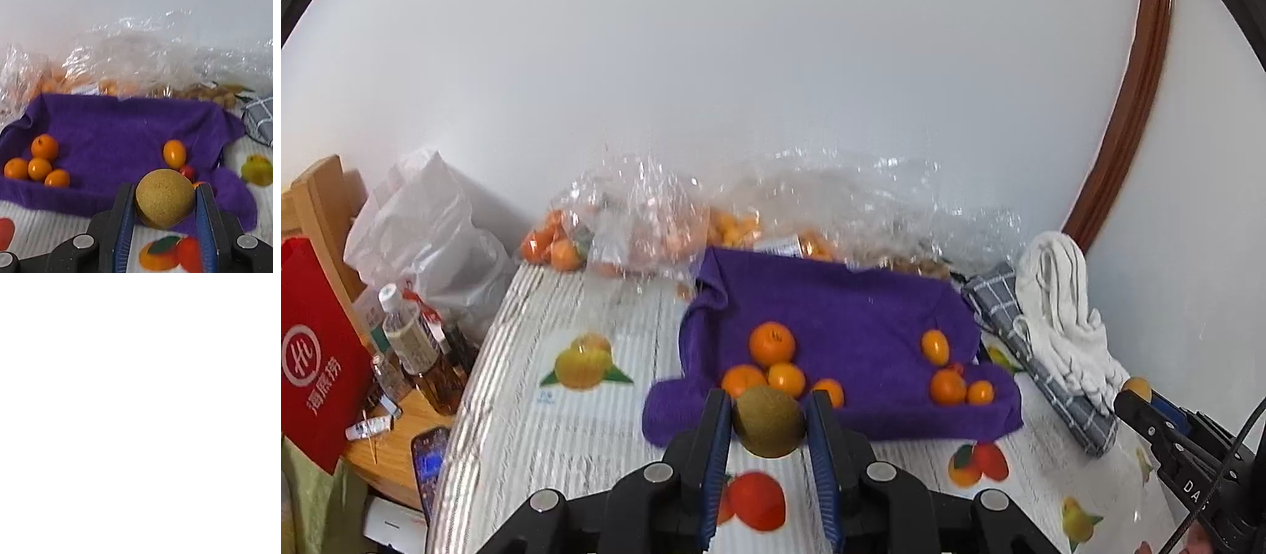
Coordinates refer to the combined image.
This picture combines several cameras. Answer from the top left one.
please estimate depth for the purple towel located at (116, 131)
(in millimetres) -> 430
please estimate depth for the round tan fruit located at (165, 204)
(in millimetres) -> 105
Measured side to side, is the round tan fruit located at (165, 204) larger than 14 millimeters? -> Yep
